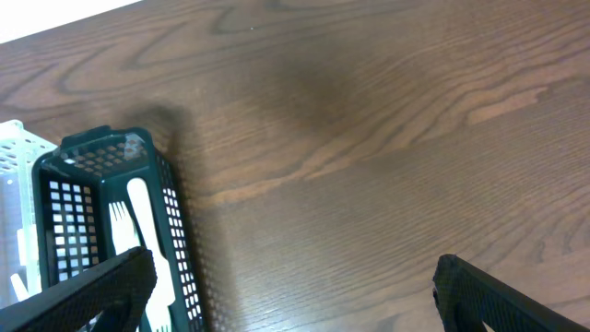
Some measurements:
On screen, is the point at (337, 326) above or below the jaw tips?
In the 2D image, the point at (337, 326) is below the jaw tips.
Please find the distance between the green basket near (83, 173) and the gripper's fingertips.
Measured at the fingertips, my distance to the green basket near (83, 173) is 0.361 meters.
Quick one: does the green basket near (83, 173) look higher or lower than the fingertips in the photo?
The green basket near (83, 173) is higher in the photo.
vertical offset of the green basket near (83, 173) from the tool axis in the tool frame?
The up/down offset of the green basket near (83, 173) from the tool axis, in the gripper frame, is 0.086 meters down.
